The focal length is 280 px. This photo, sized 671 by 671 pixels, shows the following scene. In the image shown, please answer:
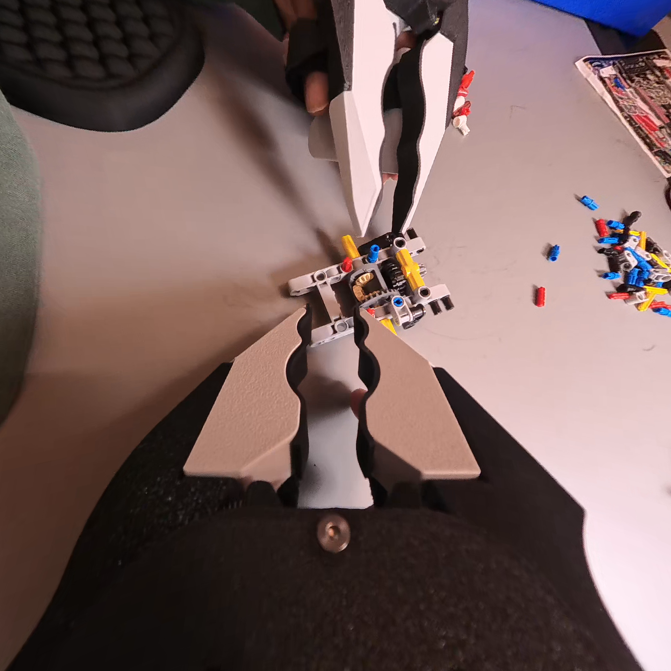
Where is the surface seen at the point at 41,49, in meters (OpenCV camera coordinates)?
(-0.165, -0.161, 0.158)

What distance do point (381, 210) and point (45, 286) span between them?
20.0 cm

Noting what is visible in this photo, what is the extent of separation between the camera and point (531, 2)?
0.34 metres

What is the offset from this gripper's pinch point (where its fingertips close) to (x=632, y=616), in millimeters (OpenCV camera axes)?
(164, 170, 3)

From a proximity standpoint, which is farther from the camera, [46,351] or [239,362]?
[46,351]

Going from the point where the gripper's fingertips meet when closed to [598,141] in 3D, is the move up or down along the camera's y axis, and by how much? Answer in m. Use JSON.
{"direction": "up", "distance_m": 0.179}

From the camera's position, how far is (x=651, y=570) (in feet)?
0.54

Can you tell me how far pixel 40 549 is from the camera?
11.5 centimetres

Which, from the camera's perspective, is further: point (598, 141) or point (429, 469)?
point (598, 141)

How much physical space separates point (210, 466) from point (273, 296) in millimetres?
116

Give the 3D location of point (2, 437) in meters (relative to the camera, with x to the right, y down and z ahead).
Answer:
(-0.145, 0.044, 0.123)

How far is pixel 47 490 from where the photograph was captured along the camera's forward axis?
0.12 metres

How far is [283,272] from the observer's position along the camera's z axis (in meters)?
0.17

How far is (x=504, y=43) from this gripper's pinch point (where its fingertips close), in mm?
373

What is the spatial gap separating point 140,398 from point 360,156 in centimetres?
16.1

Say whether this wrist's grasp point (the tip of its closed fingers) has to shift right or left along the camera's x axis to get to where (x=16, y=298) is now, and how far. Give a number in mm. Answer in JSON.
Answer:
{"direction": "left", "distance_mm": 155}

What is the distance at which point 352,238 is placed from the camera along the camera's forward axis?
0.620ft

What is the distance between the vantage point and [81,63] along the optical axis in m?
0.16

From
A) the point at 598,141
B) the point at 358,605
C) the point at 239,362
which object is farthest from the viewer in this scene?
the point at 598,141

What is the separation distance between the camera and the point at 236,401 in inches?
3.17

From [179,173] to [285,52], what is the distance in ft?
0.32

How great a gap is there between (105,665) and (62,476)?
126 millimetres

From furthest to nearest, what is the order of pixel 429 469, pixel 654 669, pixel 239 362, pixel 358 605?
pixel 654 669 → pixel 239 362 → pixel 429 469 → pixel 358 605

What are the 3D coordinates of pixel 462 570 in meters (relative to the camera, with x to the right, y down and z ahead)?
(0.020, 0.038, 0.045)

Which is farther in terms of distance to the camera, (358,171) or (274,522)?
(358,171)

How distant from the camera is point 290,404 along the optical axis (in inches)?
3.13

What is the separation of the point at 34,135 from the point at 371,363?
0.24 meters
